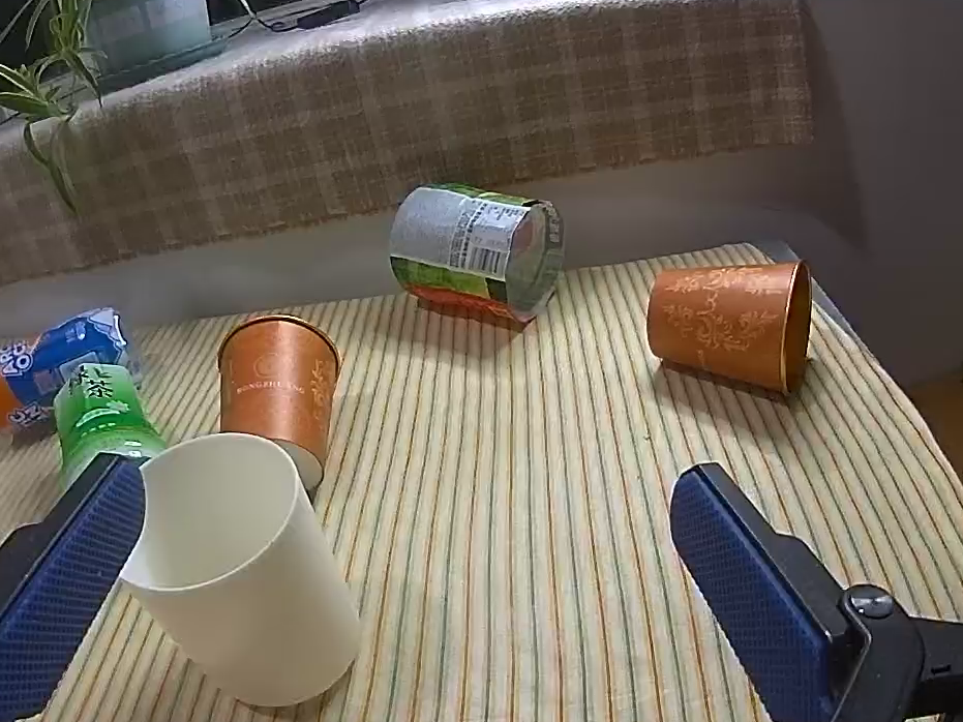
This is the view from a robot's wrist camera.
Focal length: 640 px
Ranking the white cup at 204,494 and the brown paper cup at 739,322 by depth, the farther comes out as the brown paper cup.
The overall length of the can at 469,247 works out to 5 inches.
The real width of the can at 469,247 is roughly 3 inches.
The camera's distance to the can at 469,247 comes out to 16 inches.
